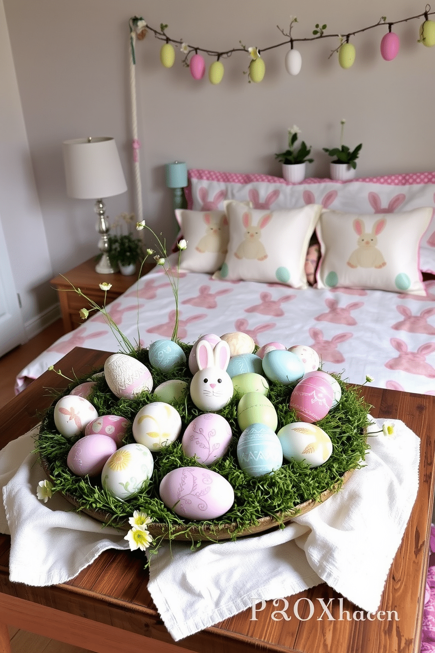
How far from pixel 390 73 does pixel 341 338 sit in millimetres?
1380

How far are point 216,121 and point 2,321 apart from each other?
63.1 inches

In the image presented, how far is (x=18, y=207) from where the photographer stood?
326 centimetres

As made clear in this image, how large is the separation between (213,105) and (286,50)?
445 millimetres

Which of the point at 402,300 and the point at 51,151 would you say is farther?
the point at 51,151

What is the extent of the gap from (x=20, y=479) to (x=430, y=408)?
0.93 m

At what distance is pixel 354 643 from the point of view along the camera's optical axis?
799 mm

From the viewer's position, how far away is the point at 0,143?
308 cm

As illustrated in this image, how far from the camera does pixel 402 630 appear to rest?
2.66ft

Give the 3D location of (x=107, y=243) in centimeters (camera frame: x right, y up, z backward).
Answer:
(-60, 45, -307)

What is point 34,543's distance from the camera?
93 cm

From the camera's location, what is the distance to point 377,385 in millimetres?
1688

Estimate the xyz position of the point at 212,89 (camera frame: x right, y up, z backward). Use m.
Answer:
(-0.03, 1.20, -2.85)

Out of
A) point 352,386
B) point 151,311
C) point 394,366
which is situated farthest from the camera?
point 151,311

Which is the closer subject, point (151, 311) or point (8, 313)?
point (151, 311)

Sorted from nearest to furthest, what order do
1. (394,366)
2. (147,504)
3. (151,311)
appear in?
(147,504) < (394,366) < (151,311)

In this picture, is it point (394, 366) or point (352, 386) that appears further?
point (394, 366)

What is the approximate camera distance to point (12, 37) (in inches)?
121

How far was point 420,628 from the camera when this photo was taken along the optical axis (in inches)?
33.3

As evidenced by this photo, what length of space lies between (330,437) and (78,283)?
2151 mm

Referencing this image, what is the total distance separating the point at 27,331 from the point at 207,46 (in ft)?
6.21

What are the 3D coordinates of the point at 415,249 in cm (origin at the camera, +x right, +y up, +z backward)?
(82, 32, -233)

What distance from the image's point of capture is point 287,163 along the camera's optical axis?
2.76 metres
